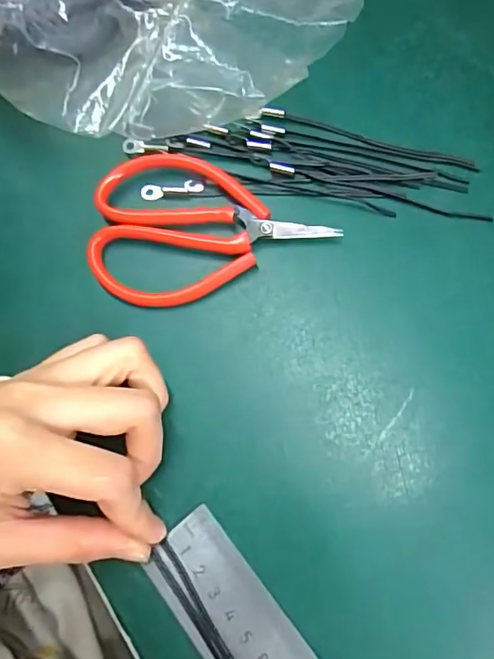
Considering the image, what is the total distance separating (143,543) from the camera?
0.224 meters

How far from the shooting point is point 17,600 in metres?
0.340

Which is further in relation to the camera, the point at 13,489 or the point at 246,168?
the point at 246,168

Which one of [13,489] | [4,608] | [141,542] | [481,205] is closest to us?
[13,489]

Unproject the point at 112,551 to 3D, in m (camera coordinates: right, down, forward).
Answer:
(-0.047, 0.081, 0.221)

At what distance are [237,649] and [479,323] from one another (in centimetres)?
16.7

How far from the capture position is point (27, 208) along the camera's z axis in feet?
0.936

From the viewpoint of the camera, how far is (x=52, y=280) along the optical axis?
275 millimetres

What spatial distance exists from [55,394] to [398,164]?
0.618 ft

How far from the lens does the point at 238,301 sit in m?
0.259

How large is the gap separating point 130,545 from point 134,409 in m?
0.052

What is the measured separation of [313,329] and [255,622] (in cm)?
12.0

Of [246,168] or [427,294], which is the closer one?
[427,294]

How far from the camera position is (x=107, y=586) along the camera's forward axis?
0.235 m

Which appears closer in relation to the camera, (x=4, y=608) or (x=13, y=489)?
(x=13, y=489)

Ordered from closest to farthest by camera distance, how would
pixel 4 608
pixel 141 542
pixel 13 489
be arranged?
pixel 13 489 → pixel 141 542 → pixel 4 608

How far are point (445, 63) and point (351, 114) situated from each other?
67 mm

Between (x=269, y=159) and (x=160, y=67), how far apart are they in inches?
2.62

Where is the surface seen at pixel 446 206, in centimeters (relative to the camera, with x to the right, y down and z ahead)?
(10.1, -6.3, 25.2)

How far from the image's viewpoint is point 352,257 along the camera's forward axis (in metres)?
0.255

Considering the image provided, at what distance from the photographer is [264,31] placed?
0.792 feet

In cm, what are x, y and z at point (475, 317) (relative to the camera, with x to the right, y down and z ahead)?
(10.9, -0.7, 23.9)

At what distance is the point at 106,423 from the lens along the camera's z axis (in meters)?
0.216
